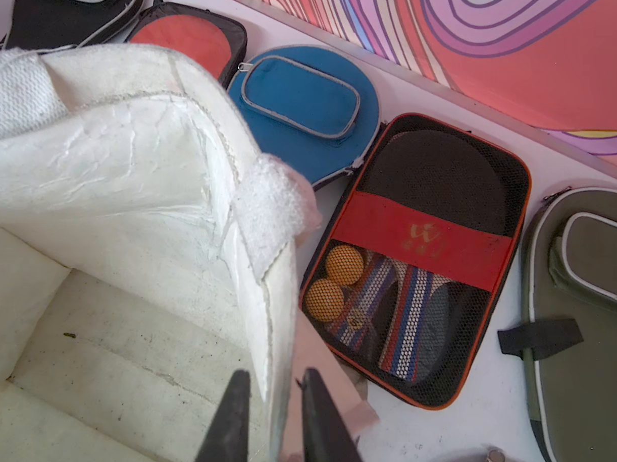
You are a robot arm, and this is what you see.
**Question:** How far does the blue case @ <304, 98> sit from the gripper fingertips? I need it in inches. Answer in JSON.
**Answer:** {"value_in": 15}

